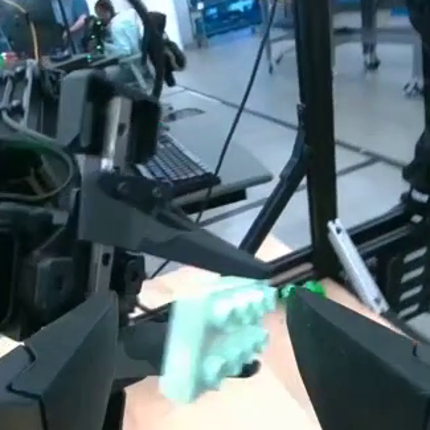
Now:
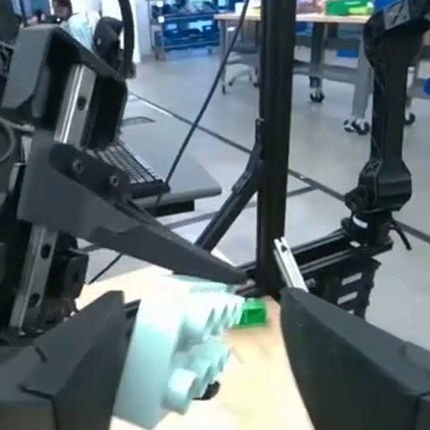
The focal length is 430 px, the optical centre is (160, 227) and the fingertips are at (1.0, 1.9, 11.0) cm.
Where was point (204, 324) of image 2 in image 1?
[225, 321]
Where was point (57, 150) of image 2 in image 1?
[105, 177]
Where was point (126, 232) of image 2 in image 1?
[168, 241]
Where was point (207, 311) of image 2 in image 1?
[228, 310]
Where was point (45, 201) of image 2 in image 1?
[99, 223]
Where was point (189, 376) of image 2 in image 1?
[219, 361]
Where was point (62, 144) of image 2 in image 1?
[108, 172]
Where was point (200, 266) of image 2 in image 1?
[234, 266]
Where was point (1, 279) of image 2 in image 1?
[73, 286]
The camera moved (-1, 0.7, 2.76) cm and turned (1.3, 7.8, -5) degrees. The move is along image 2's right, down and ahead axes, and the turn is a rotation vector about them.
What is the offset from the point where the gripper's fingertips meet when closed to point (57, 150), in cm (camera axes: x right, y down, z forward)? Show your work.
Same point in image 1: (105, 177)
Lens distortion: small
Corrected for the turn = (105, 177) rotated by (-1.3, -7.8, 5) degrees = (49, 178)
Parallax in y = 178 − 150 = 28 px
Pixels from centre = 178 − 227 = -49 px
Depth = (focal length × move down − pixels from centre × move ahead) ÷ parallax = (430 × 0.7 − (-49) × 2.76) ÷ 28 = (301 − (-135.24)) ÷ 28 = 436.24 ÷ 28 = 15.6 cm
Right of the camera = (x − centre x) × depth ÷ focal length = (57 − 160) × 15.6 ÷ 430 = -3.7 cm
Down from the camera = (y − centre y) × depth ÷ focal length = (150 − 227) × 15.6 ÷ 430 = -2.8 cm
From the fingertips = (right, down, depth) − fingertips = (-3.7, -2.8, 15.6) − (1.0, 1.9, 11.0) = (-4.7, -4.7, 4.6) cm
Between the fingers? no
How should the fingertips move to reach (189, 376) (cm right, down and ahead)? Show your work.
Same point in image 1: (219, 361)
Lens distortion: small
Corrected for the turn = (219, 361) rotated by (-1.3, -7.8, 5) degrees = (148, 373)
Parallax in x = 148 − 189 = -41 px
Pixels from centre = 148 − 160 = -12 px
Depth = (focal length × move right − pixels from centre × move ahead) ÷ parallax = (430 × (-1) − (-12) × 2.76) ÷ (-41) = (-430 − (-33.12)) ÷ (-41) = -396.88 ÷ (-41) = 9.7 cm
Right of the camera = (x − centre x) × depth ÷ focal length = (189 − 160) × 9.7 ÷ 430 = 0.7 cm
Down from the camera = (y − centre y) × depth ÷ focal length = (376 − 227) × 9.7 ÷ 430 = 3.4 cm
From the fingertips = (right, down, depth) − fingertips = (0.7, 3.4, 9.7) − (1.0, 1.9, 11.0) = (-0.3, 1.5, -1.3) cm
Between the fingers? yes
